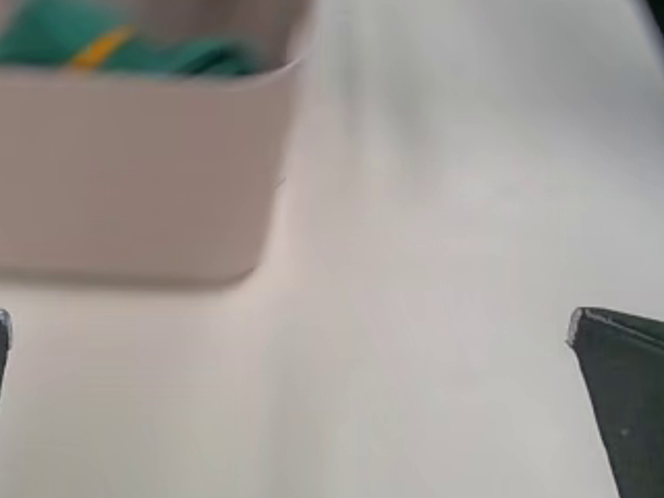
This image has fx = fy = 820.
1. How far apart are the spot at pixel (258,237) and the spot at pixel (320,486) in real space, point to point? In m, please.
0.095
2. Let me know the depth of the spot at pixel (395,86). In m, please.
0.452
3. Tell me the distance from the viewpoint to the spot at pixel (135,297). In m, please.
0.302
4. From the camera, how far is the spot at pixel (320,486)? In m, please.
0.257
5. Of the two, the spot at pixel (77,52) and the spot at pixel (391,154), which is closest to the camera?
spot at pixel (77,52)
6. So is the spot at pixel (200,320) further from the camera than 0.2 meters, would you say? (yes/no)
yes
